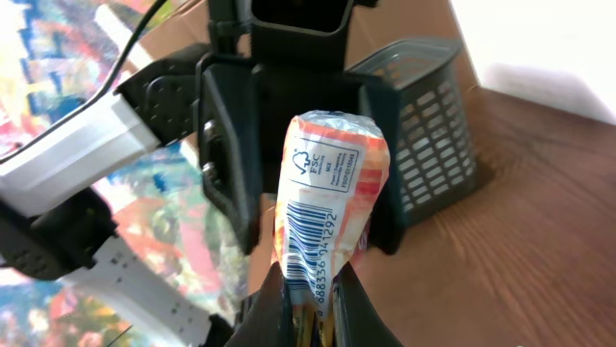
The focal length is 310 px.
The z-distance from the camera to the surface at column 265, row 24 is 0.141 metres.
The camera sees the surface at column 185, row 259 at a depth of 1.118 metres.
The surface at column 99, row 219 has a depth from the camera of 0.368 metres.
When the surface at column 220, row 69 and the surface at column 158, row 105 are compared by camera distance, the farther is the surface at column 158, row 105.
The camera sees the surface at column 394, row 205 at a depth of 0.112 metres.
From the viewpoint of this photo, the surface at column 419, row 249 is 0.571 metres away.
